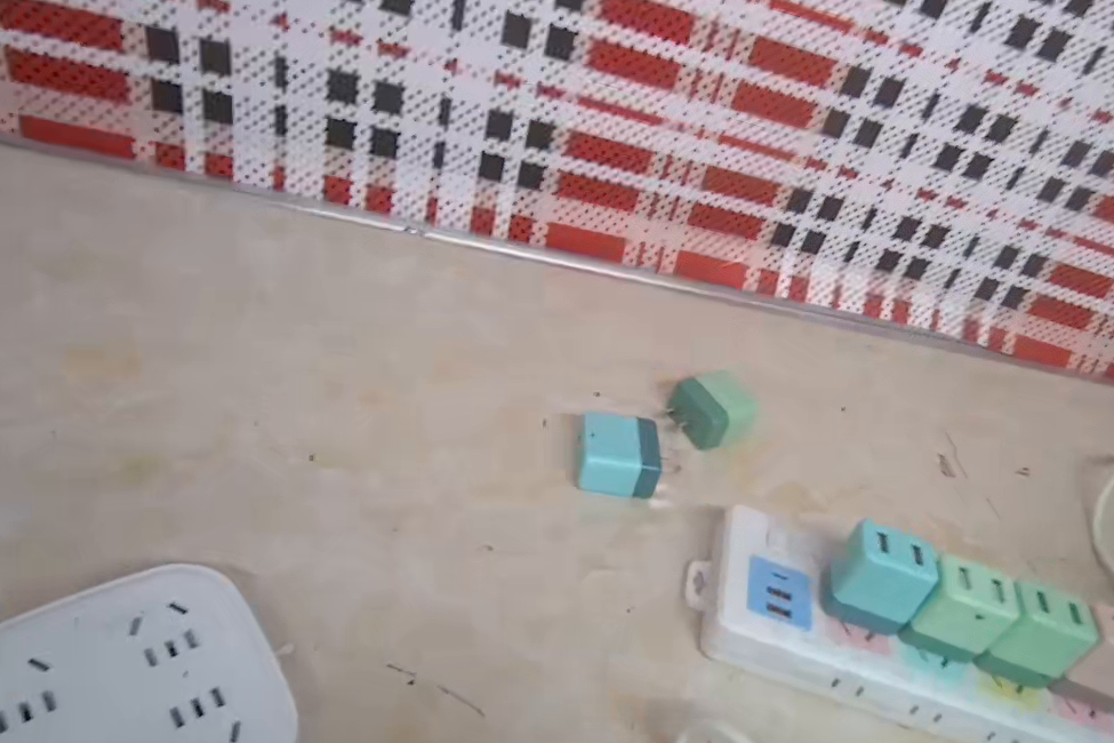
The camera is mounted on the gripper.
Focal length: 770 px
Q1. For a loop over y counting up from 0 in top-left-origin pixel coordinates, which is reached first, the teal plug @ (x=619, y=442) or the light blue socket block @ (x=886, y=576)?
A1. The teal plug.

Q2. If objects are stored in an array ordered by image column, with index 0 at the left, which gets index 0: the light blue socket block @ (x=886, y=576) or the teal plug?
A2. The teal plug.

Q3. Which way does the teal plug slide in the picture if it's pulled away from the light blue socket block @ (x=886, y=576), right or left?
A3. Left.

